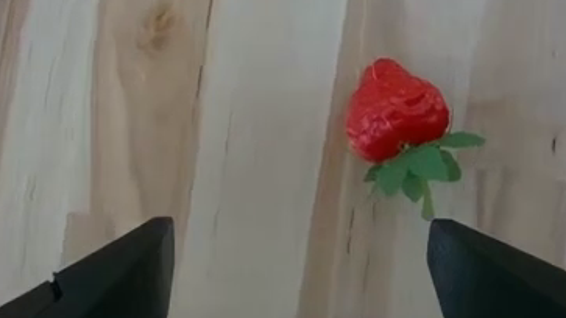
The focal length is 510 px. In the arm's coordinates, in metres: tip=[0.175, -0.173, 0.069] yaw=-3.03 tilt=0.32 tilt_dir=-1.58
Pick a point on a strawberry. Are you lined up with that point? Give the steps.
Strawberry: at (396, 111)
Spot straight below the gripper: (278, 198)
Gap right in the picture: about 0.035 m
Gap up in the picture: about 0.030 m
Picture right, in the arm's axes = (cos(yaw), sin(yaw)) = (cos(-3.03), sin(-3.03)) = (-0.994, -0.111)
Picture up, in the arm's axes = (-sin(yaw), cos(yaw)) = (0.111, -0.994)
Move = gap right * picture right + gap up * picture up = 0.035 * (-0.994, -0.111) + 0.030 * (0.111, -0.994) = (-0.031, -0.034) m
Goal = tip + move = (0.175, -0.173) + (-0.031, -0.034) = (0.144, -0.207) m
Length of the move = sqrt((-0.031)^2 + (-0.034)^2) = 0.046 m
Lined up (within 0.02 m)? 0.046 >= 0.02, so no
